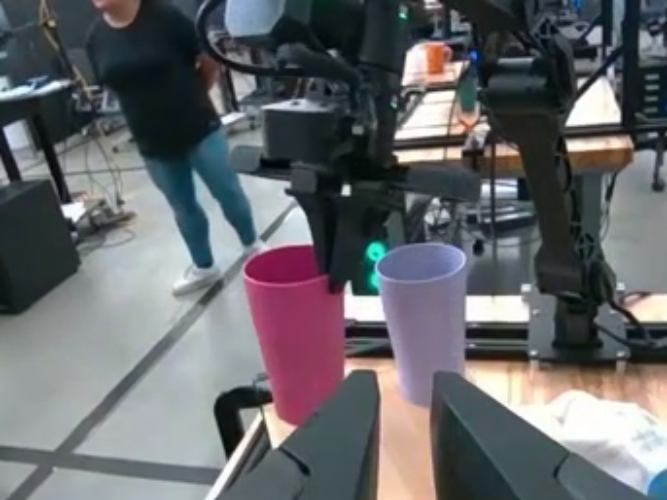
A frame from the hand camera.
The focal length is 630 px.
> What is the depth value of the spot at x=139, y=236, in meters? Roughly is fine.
Roughly 4.45 m from the viewpoint.
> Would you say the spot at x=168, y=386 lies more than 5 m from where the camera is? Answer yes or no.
No
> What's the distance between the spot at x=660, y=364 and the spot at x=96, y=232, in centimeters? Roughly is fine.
Around 438 cm, point to point.
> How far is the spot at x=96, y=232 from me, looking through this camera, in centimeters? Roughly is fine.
About 461 cm.
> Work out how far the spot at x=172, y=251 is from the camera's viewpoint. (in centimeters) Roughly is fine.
Roughly 406 cm from the viewpoint.
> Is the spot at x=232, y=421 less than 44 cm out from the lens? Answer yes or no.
No
